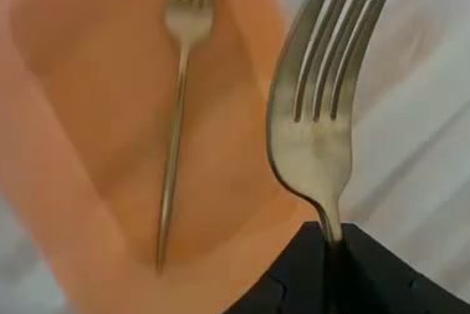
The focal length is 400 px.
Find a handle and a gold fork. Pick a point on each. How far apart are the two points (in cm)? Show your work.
Handle: at (172, 158), depth ≈ 22.9 cm
Gold fork: at (312, 90), depth ≈ 10.0 cm
Offset in the image plane ≈ 7.5 cm
Depth offset = 22.9 - 10.0 = 12.9 cm
Distance = sqrt(offset in the image plane^2 + depth offset^2) = sqrt(7.5^2 + 12.9^2) = 14.9 cm
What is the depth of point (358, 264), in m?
0.079
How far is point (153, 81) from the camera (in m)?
0.214
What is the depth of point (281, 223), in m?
0.260
